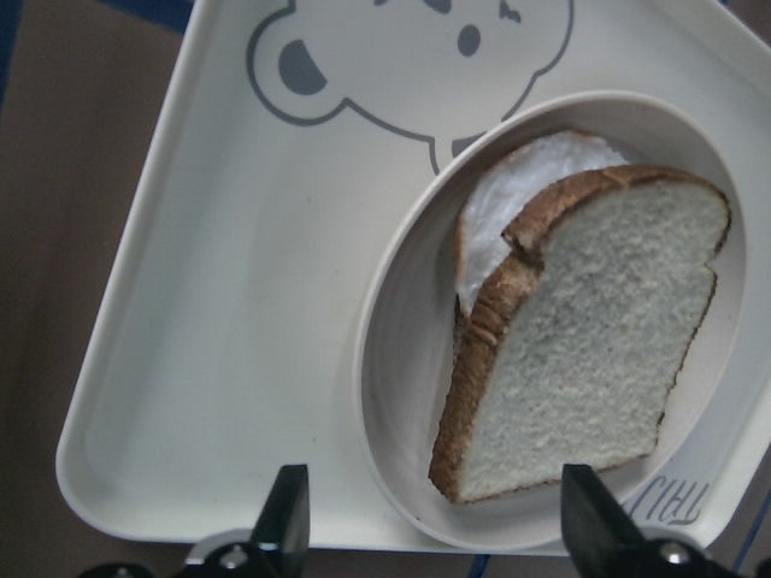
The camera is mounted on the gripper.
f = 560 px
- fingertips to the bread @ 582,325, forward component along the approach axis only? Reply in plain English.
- Looking down the gripper's axis, the fingertips are behind the bread @ 582,325 by 5 centimeters.
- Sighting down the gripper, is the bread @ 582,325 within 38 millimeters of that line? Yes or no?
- No.
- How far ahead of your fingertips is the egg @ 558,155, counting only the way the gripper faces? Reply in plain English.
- In the pointing direction, the distance still to close between the jaws and the egg @ 558,155 is 6 centimeters.
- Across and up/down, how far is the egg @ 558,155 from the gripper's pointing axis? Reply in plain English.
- Aligning the claw with the egg @ 558,155 in the end effector's frame takes 5 centimeters to the right and 10 centimeters up.
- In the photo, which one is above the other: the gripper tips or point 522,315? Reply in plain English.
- Point 522,315 appears above the gripper tips in the photo.
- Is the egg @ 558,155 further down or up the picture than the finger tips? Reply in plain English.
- The egg @ 558,155 is further up in the picture.
